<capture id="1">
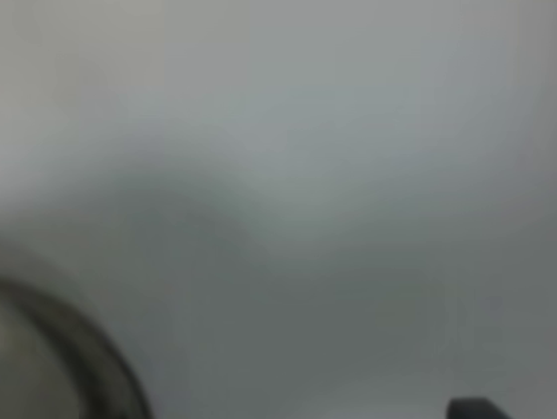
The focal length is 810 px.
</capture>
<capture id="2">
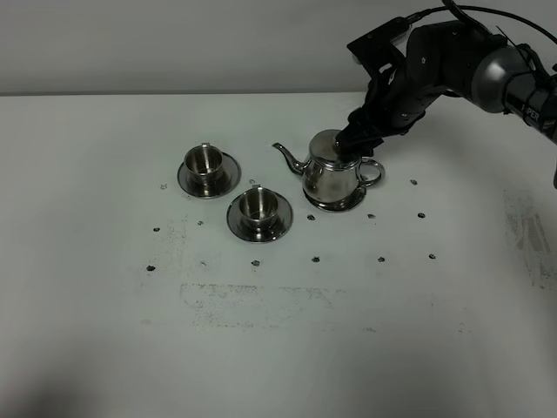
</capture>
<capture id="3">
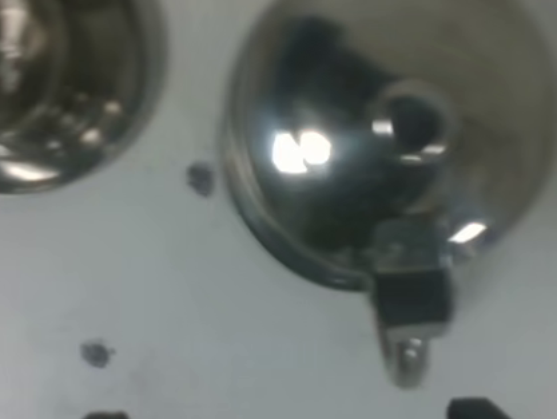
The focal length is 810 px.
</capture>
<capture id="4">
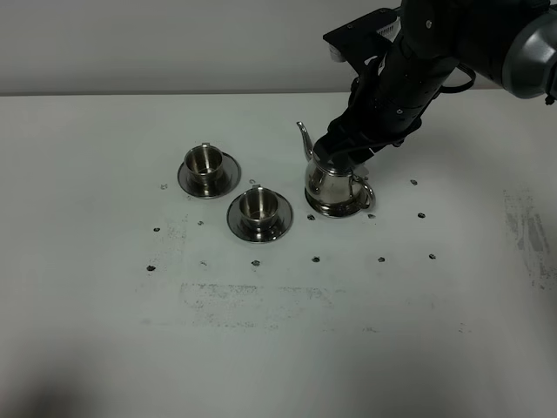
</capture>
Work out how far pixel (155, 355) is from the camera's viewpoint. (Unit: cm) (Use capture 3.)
The camera is 29.0 cm from pixel (155, 355).
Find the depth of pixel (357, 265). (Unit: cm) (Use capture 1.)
It's about 22.2 cm away.
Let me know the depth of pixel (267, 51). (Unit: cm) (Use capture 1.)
The depth is 22.8 cm.
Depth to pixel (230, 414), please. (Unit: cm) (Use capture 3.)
Approximately 29.2 cm.
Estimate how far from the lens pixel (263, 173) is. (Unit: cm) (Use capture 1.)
The depth is 22.2 cm.
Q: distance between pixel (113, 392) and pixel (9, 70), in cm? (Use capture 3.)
They're about 11.7 cm apart.
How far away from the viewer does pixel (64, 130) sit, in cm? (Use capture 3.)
Roughly 27.1 cm from the viewpoint.
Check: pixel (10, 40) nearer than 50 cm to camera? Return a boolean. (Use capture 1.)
true
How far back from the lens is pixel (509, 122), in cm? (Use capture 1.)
23.5 cm or so.
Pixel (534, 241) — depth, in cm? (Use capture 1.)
The depth is 23.1 cm.
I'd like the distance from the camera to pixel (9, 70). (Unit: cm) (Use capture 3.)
Roughly 26.7 cm from the viewpoint.
